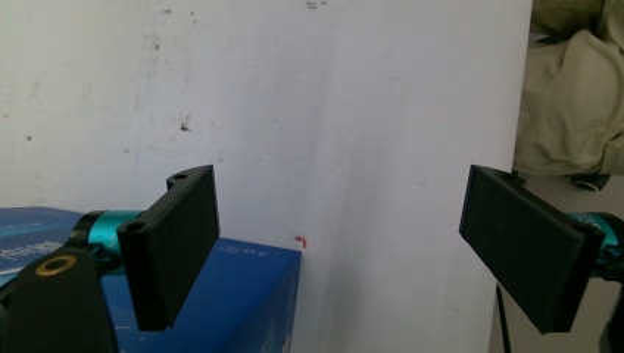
Q: From the camera's point of view, is the spot at (367, 125) or the blue box at (243, 293) farther away?
A: the spot at (367, 125)
Q: From the camera, how far is the spot at (378, 111) (metres)? Round it.
A: about 0.25 m
Q: Less than 0.6 m from the camera: is that where the spot at (230, 224) is?
A: yes
Q: Depth reading at the spot at (152, 99) (metres)? Round it.
A: about 0.27 m
Q: Estimate how far the blue box at (243, 293) lies from the spot at (378, 111) in the physical scene. Answer in metres. Round it.
A: about 0.16 m
Q: Find the depth of the spot at (122, 99). Answer in metres. Round it.
A: about 0.28 m
Q: Looking at this photo, what's the depth of the spot at (386, 75) (metres)? Round it.
A: about 0.25 m
Q: Kindly provide the distance between the spot at (386, 75) and the spot at (122, 99). Answer in metres. Round it.
A: about 0.23 m
